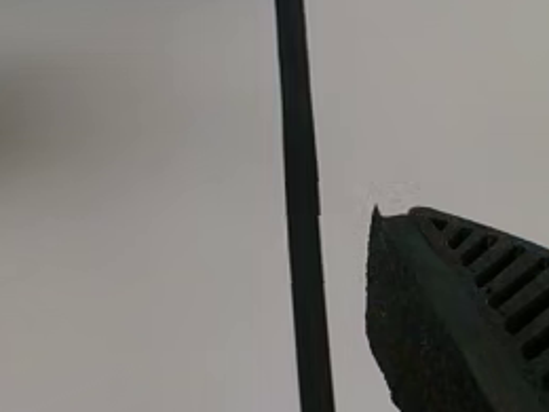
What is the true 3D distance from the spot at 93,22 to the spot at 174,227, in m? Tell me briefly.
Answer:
The distance of the spot at 93,22 from the spot at 174,227 is about 0.146m.
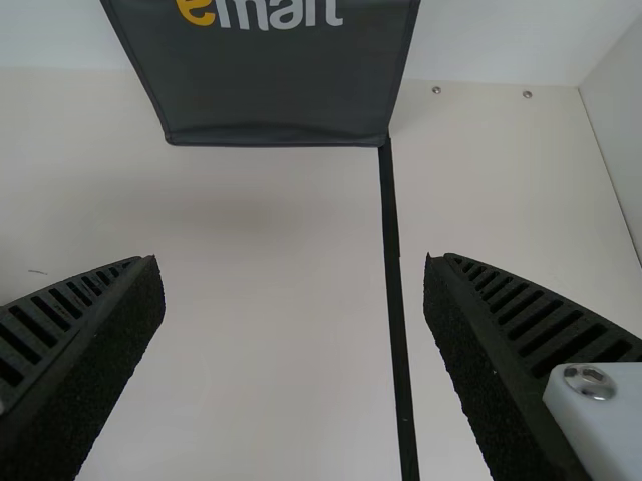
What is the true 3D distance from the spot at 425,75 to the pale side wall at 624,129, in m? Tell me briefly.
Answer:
The distance of the spot at 425,75 from the pale side wall at 624,129 is about 0.277m.
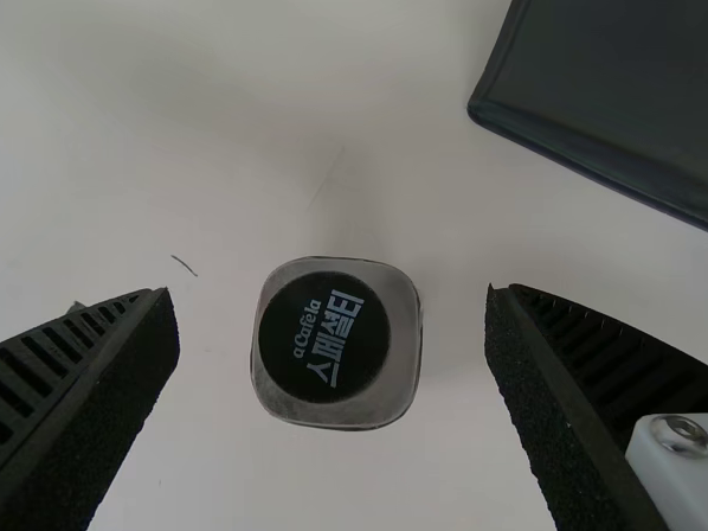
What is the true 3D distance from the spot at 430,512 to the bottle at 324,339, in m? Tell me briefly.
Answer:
The distance of the spot at 430,512 from the bottle at 324,339 is about 0.196m.
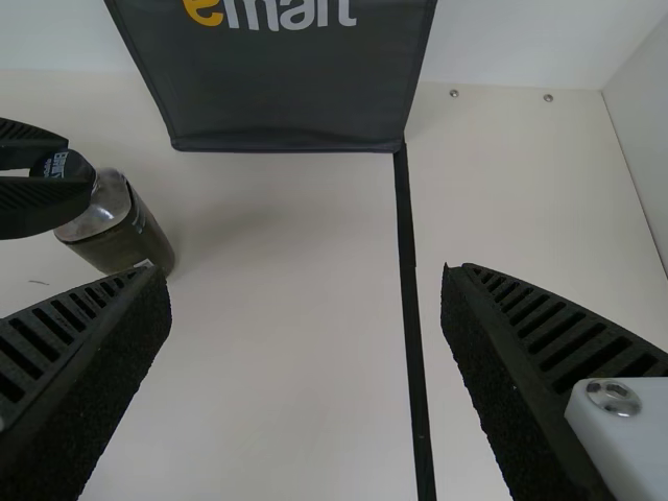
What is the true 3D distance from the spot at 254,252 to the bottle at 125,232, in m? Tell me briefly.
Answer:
The distance of the spot at 254,252 from the bottle at 125,232 is about 0.163m.
